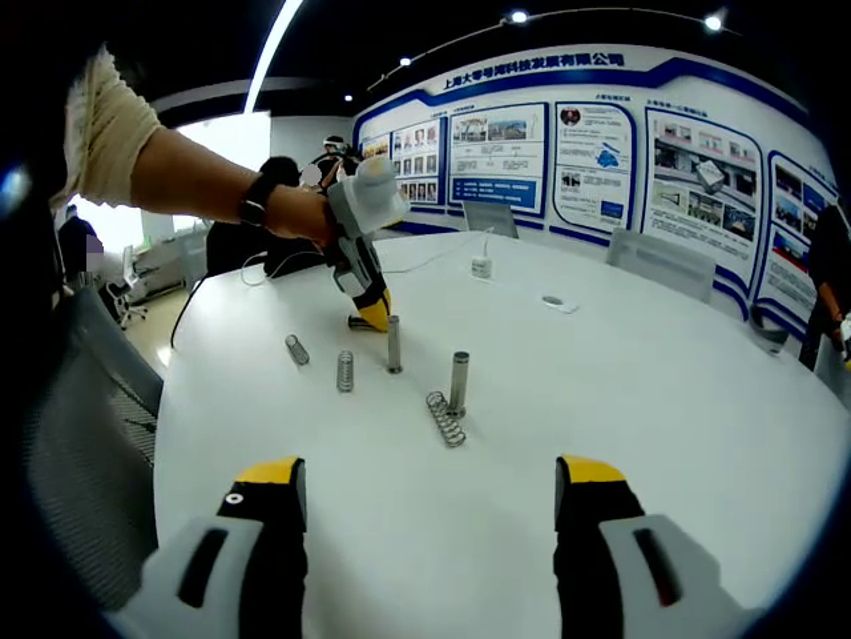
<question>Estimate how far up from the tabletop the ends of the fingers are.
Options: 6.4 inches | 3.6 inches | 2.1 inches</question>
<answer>2.1 inches</answer>
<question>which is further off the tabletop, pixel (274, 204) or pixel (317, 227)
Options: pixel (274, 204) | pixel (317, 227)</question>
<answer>pixel (274, 204)</answer>
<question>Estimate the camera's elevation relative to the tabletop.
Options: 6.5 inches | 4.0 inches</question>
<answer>6.5 inches</answer>
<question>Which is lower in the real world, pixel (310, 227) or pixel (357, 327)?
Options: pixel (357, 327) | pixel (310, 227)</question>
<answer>pixel (357, 327)</answer>
